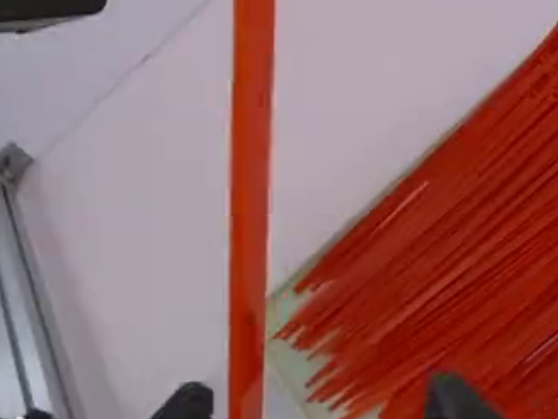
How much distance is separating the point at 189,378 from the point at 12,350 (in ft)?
0.601

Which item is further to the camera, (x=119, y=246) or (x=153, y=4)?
(x=153, y=4)

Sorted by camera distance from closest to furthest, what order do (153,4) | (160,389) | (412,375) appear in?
(412,375)
(160,389)
(153,4)

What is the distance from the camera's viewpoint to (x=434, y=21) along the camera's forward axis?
0.595m

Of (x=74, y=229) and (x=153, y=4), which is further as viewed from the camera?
(x=153, y=4)

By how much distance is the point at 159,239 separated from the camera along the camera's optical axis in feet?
2.078

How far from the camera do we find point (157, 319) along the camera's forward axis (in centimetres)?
58.1

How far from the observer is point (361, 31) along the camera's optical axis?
2.097ft

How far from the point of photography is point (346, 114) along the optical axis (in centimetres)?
59.0

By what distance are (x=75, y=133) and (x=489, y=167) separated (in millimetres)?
526

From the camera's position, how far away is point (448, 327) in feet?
1.419

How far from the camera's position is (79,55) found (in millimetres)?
784

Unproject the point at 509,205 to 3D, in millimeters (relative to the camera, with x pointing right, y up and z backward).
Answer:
(159, 3, -453)

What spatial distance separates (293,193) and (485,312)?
8.20 inches

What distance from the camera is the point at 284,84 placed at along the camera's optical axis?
2.160 feet

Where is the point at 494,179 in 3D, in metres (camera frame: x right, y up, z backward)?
(0.153, 0.021, -0.467)

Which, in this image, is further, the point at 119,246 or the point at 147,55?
the point at 147,55

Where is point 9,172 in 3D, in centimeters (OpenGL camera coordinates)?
(-32.2, 4.5, -81.6)

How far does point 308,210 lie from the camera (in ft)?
1.820

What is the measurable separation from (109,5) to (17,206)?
25.4 cm

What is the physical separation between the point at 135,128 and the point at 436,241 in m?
0.409

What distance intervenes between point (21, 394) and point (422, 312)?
0.343m

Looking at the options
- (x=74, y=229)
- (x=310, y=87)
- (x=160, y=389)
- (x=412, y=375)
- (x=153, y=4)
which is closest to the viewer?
(x=412, y=375)
